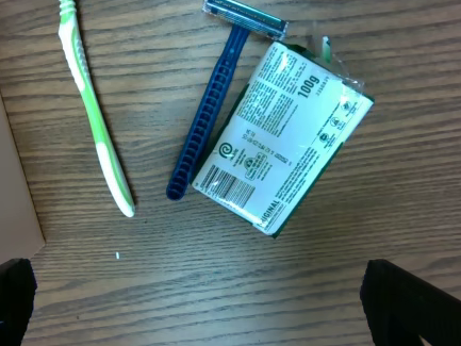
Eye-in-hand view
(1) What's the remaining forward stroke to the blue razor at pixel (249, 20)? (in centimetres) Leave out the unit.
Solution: 11.2
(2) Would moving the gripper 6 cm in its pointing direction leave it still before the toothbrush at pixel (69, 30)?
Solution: yes
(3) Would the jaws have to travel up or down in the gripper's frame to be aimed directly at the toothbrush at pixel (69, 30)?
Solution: up
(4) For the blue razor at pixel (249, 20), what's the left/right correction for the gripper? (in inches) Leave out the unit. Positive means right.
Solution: +1.1
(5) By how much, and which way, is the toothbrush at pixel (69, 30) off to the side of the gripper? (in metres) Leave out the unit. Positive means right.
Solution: -0.068
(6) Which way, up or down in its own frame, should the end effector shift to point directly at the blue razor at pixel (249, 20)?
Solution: up
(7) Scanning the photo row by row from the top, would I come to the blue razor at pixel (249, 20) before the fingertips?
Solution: yes
